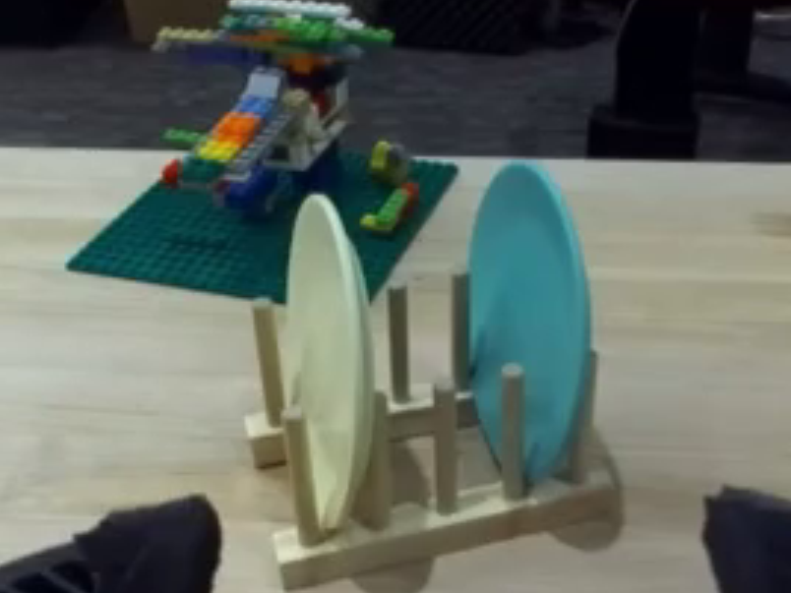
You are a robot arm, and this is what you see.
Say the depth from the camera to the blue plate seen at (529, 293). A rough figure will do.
approximately 0.38 meters
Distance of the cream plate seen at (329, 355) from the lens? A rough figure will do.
approximately 0.35 meters
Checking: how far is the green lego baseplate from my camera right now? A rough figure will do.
approximately 0.57 meters
